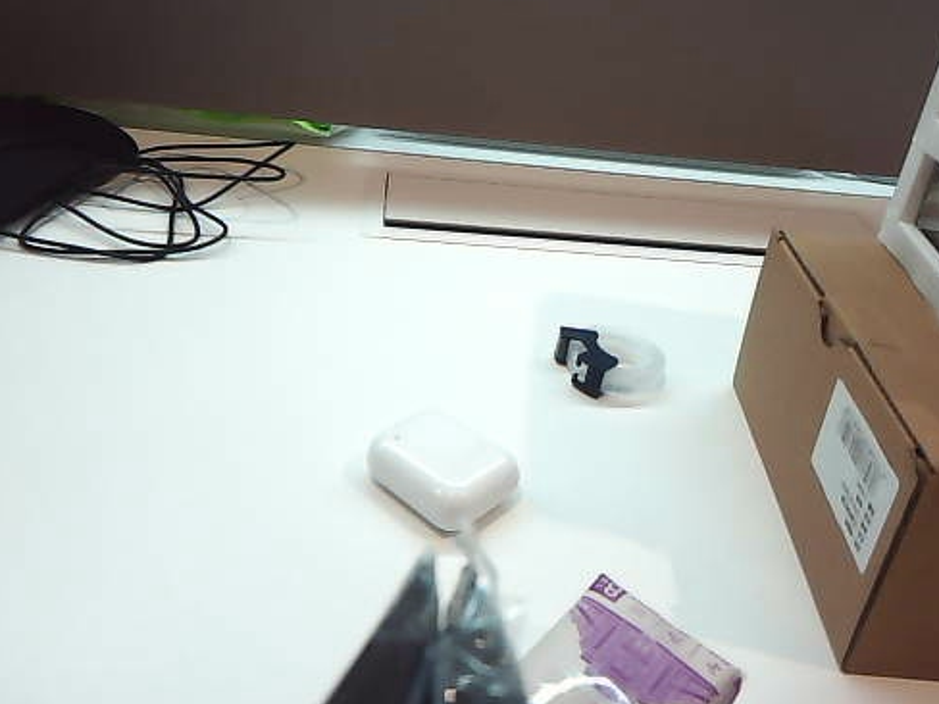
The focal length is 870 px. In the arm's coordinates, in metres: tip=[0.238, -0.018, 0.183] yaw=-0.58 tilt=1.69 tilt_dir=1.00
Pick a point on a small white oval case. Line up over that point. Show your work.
Small white oval case: pixel (443, 470)
Where the gripper would land: below the picture
Gap right in the picture ≈ -0.010 m
Gap up in the picture ≈ 0.203 m
Picture right, in the arm's axes = (cos(yaw), sin(yaw)) = (cos(-0.58), sin(-0.58)) = (0.836, -0.548)
Picture up, in the arm's axes = (-sin(yaw), cos(yaw)) = (0.548, 0.836)
Move = gap right × picture right + gap up × picture up = -0.010 × (0.836, -0.548) + 0.203 × (0.548, 0.836) = (0.103, 0.175) m
Goal = tip + move = (0.238, -0.018) + (0.103, 0.175) = (0.341, 0.157) m
Length of the move = √(0.103² + 0.175²) = 0.203 m
Lined up before moving (within 0.02 m)? 0.203 ≥ 0.02, so no
